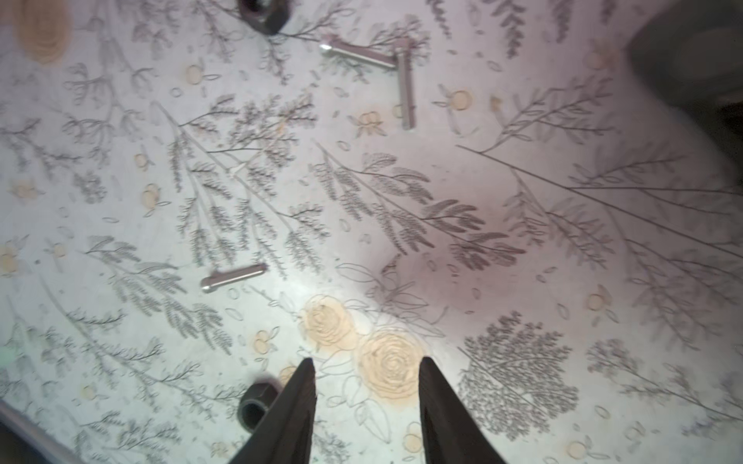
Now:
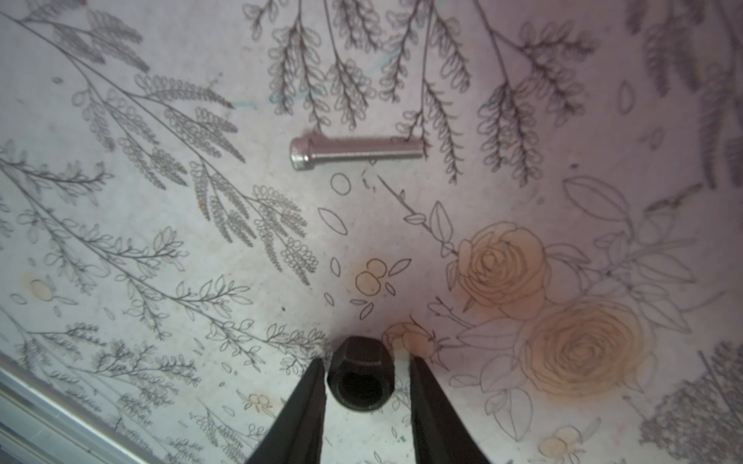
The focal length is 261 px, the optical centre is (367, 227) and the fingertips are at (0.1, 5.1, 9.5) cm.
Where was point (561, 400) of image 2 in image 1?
[399, 402]
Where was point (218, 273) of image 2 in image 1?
[182, 359]
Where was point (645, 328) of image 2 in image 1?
[419, 339]
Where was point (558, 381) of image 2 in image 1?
[390, 388]
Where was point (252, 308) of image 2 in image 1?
[203, 377]
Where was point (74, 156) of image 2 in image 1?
[108, 308]
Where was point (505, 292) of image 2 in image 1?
[334, 334]
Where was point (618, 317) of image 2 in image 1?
[401, 335]
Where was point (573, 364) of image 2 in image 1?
[392, 373]
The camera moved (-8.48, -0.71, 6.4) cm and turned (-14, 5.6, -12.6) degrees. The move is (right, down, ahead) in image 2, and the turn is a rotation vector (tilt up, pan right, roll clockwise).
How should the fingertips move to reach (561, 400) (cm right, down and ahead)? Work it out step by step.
In image 1: (399, 402)
Lens distortion: small
With the camera's turn undone = (399, 402) rotated by (14, -5.6, 12.6) degrees = (343, 321)
Shift in x = 343 - 561 = -218 px
Pixels from centre = 343 - 367 = -24 px
Depth = (focal length * move right - pixels from centre * move ahead) / shift = (261 * (-8.48) - (-24) * 6.4) / (-218) = (-2213.28 - (-153.6)) / (-218) = -2059.68 / (-218) = 9.4 cm
Right of the camera: about 7.1 cm
Down from the camera: about 5.9 cm
Offset = (right, down, depth) - fingertips = (7.1, 5.9, 9.4) - (0.1, 5.1, 9.5) = (7.0, 0.8, -0.1) cm
Between the fingers? no
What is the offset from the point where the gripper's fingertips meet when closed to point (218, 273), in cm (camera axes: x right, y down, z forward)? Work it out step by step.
In image 1: (182, 359)
Lens distortion: small
With the camera's turn undone = (182, 359) rotated by (14, -5.6, 12.6) degrees = (138, 249)
Shift in x = 138 - 218 = -80 px
Pixels from centre = 138 - 367 = -229 px
Depth = (focal length * move right - pixels from centre * move ahead) / shift = (261 * (-8.48) - (-229) * 6.4) / (-80) = (-2213.28 - (-1465.6)) / (-80) = -747.68 / (-80) = 9.3 cm
Right of the camera = (x - centre x) * depth / focal length = (218 - 367) * 9.3 / 261 = -5.3 cm
Down from the camera = (y - centre y) * depth / focal length = (273 - 227) * 9.3 / 261 = 1.6 cm
Offset = (right, down, depth) - fingertips = (-5.3, 1.6, 9.3) - (0.1, 5.1, 9.5) = (-5.4, -3.5, -0.2) cm
Between the fingers? no
